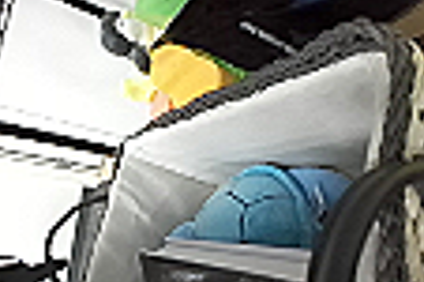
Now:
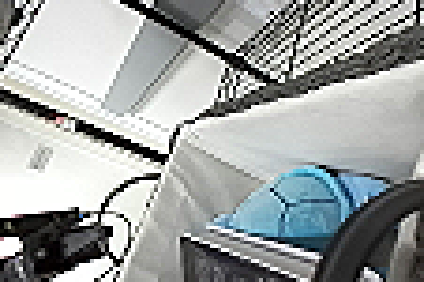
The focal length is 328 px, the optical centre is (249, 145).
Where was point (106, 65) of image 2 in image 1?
out of view
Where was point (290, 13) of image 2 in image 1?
out of view
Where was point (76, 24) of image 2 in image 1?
out of view
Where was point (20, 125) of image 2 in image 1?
out of view
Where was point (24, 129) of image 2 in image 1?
out of view
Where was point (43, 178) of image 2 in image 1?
out of view
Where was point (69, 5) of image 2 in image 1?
out of view
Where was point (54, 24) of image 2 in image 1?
out of view
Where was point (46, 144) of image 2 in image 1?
out of view
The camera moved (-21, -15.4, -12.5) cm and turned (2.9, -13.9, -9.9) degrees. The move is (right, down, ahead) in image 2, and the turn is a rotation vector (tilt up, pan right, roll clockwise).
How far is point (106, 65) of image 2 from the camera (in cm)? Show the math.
In image 1: out of view, so can't triangulate
Estimated depth ≈ 123.0 cm
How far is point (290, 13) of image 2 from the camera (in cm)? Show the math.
In image 1: out of view, so can't triangulate
Estimated depth ≈ 73.0 cm
